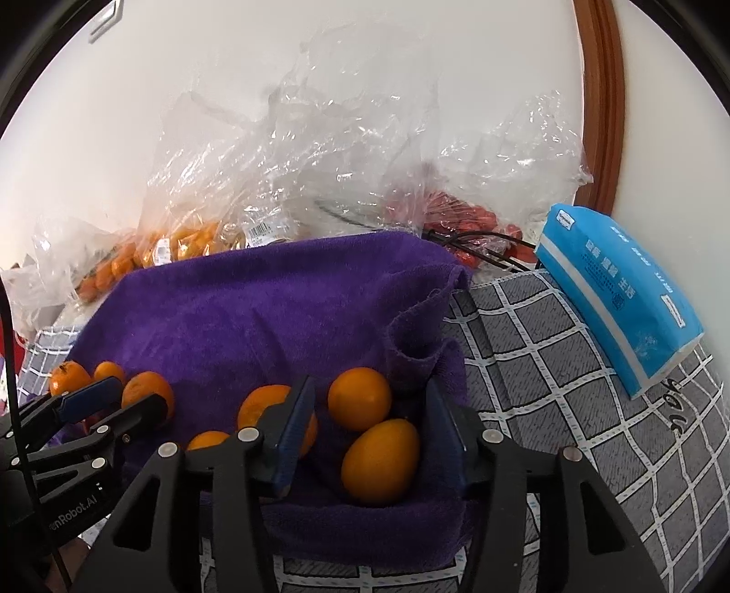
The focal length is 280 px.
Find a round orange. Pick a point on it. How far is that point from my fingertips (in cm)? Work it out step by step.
Where the fingertips would meet: at (372, 388), depth ≈ 12.9 cm
Round orange: at (360, 399), depth ≈ 12.3 cm
Ahead = object depth − fingertip depth = 12.3 − 12.9 = -0.6 cm
Right of the fingertips ≈ -0.6 cm
Down from the fingertips ≈ 0.4 cm
Total distance = √(ahead² + right² + down²) = √((-0.6)² + (-0.6)² + 0.4²) = 0.9 cm
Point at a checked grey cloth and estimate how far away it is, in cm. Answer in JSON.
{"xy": [570, 388], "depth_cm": 13.4}
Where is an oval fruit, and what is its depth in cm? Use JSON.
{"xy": [381, 461], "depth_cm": 10.2}
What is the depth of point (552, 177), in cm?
26.2
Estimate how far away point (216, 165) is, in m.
0.27
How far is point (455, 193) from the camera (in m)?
0.29
